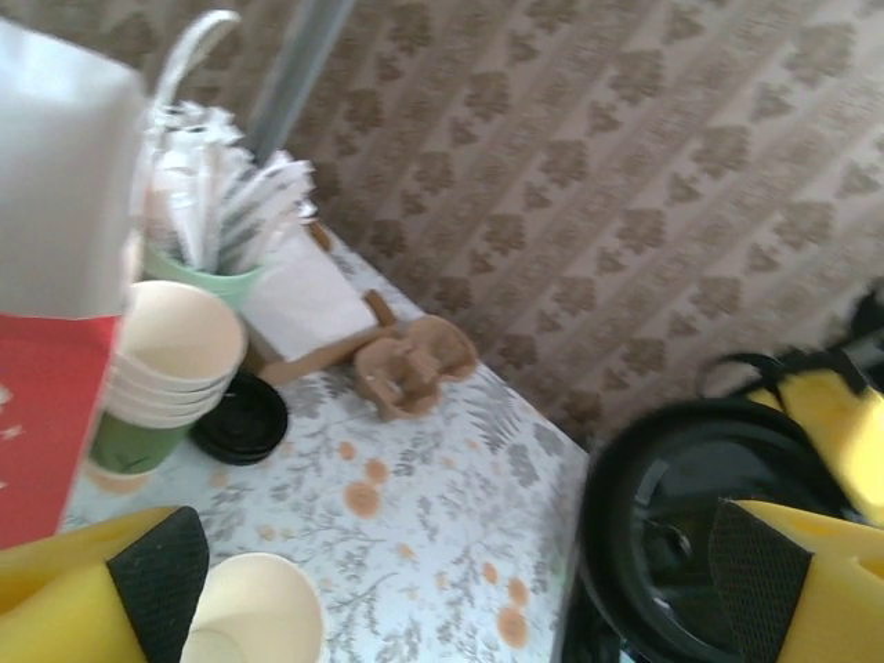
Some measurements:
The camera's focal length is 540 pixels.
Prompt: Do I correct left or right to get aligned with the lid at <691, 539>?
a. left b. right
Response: b.

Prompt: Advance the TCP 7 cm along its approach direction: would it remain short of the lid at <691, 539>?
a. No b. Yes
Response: a.

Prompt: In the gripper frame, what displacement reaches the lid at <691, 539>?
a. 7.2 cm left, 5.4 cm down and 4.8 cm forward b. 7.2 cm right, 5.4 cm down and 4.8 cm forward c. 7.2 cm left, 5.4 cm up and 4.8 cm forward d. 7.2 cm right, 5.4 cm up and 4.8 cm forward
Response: b.

